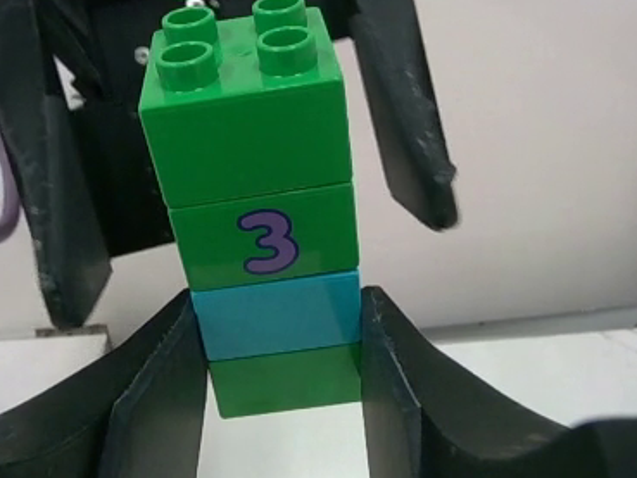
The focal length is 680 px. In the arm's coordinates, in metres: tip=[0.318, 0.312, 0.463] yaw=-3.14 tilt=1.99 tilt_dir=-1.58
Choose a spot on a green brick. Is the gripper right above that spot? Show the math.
Green brick: pixel (247, 123)
Spot straight below the gripper: (287, 301)
Gap right in the picture ≈ -0.004 m
Gap up in the picture ≈ -0.024 m (measured in the arm's xy plane; from this camera angle, the point appears above the landing spot)
Picture right, in the arm's axes = (cos(yaw), sin(yaw)) = (cos(-3.14), sin(-3.14)) = (-1.000, -0.002)
Picture up, in the arm's axes = (-sin(yaw), cos(yaw)) = (0.002, -1.000)
Move = gap right × picture right + gap up × picture up = -0.004 × (-1.000, -0.002) + (-0.024) × (0.002, -1.000) = (0.004, 0.024) m
Target = tip + move = (0.318, 0.312) + (0.004, 0.024) = (0.322, 0.336) m
Distance to move = √(0.004² + 0.024²) = 0.024 m
Lined up (within 0.02 m)? 0.024 ≥ 0.02, so no
